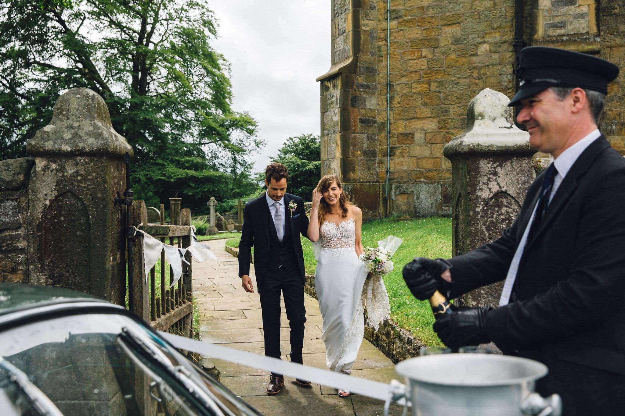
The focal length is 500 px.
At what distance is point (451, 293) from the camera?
196 centimetres

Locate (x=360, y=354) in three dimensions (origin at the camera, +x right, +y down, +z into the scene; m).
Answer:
(0.56, 1.68, 5.72)

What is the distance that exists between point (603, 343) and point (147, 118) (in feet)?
80.4

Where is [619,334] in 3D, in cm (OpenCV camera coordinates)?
(92, 38, 149)

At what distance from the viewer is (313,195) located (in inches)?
216

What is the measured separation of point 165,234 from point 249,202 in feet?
2.81

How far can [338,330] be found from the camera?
16.2ft

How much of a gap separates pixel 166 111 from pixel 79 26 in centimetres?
541

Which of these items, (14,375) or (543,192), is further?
(543,192)

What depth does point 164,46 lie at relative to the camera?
978 inches

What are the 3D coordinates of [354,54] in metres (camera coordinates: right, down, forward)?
(1.03, -3.79, 12.30)

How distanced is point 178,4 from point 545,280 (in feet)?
90.0

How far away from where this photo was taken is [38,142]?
350 cm

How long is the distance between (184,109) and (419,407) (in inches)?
1075

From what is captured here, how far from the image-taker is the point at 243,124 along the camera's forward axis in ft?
103

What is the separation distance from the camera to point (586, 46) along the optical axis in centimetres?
1026

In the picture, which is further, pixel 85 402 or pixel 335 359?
pixel 335 359

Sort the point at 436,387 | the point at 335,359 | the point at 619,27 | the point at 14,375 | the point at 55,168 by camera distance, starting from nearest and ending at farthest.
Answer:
the point at 436,387, the point at 14,375, the point at 55,168, the point at 335,359, the point at 619,27

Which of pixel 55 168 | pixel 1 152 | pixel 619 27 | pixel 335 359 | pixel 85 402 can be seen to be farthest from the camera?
pixel 1 152

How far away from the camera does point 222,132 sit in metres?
29.1

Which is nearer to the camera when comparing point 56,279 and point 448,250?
point 56,279

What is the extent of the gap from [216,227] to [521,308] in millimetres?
28929

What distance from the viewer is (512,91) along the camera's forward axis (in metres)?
11.6
